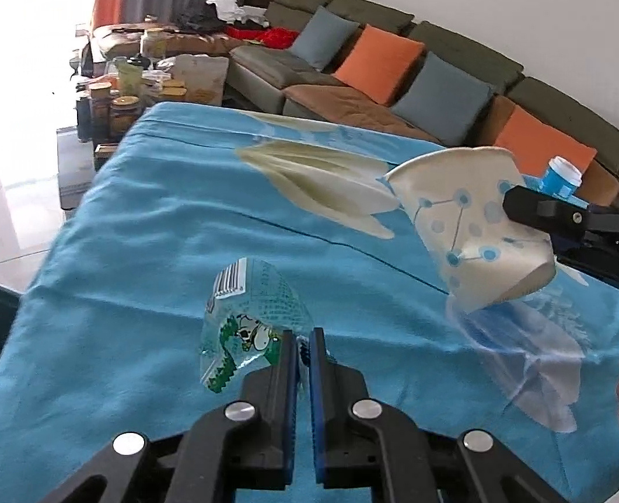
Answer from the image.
[request] Which has more distance from the camera: point (479, 258) or the blue tablecloth at (133, 243)?
[reply] blue tablecloth at (133, 243)
[request] The cup at (468, 222) from the blue tablecloth at (133, 243), distance, in cm?
[reply] 19.7
[request] Find the depth of the cup at (468, 222). Give it in cm.
[reply] 17.0
[request] Quick one: point (273, 245) nearer the lens than point (245, 428)?
[reply] No
[request] depth of point (355, 153)
Give it in cm.
[reply] 39.6
[request] How far does the camera sit from point (385, 286), in cm?
[reply] 24.3
